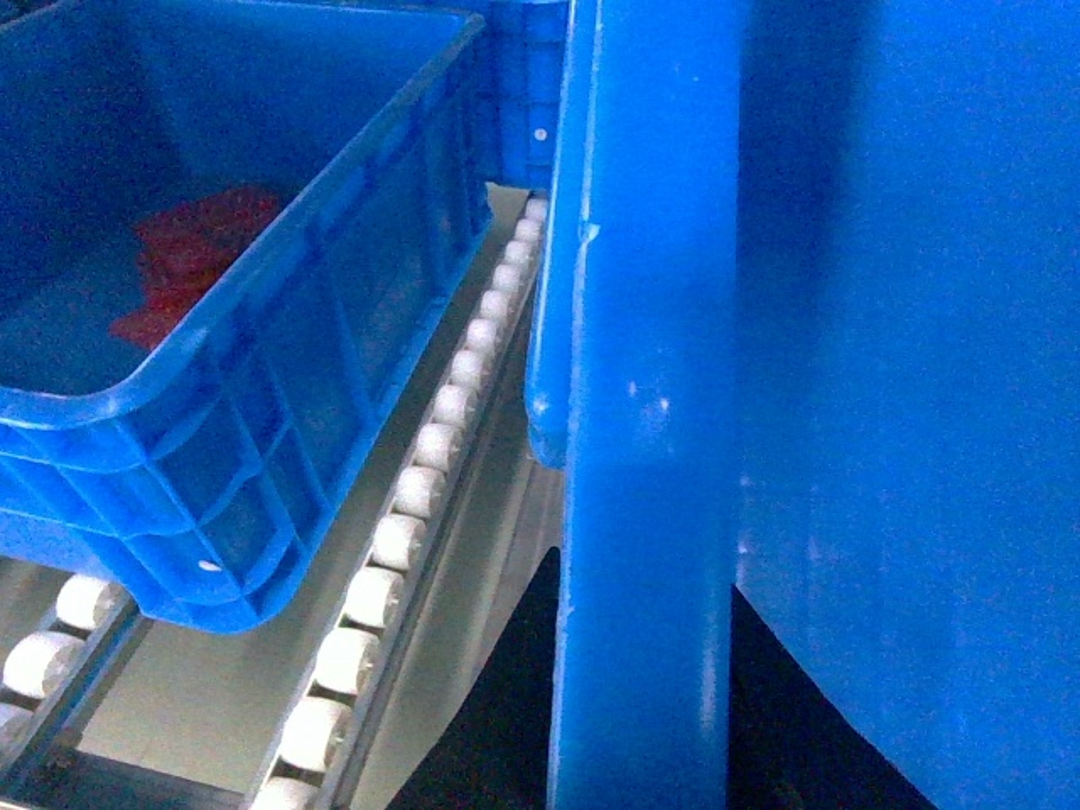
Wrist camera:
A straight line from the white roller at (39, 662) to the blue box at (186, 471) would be 0.165m long.
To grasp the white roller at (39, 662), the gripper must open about 0.027m.
